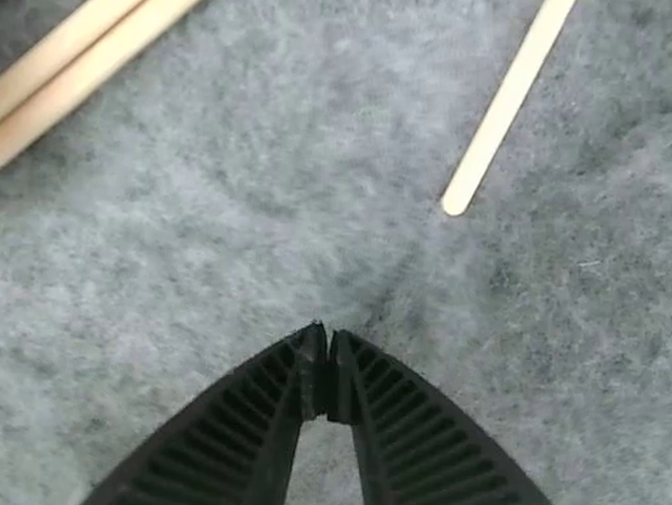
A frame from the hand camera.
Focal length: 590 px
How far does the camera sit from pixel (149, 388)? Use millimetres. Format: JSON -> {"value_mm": 133}
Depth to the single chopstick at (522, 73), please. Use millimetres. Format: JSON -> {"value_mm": 123}
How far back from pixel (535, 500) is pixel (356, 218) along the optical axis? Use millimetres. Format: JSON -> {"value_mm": 46}
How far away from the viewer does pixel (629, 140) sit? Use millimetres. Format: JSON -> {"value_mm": 130}
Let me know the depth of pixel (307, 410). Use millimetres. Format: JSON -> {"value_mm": 115}
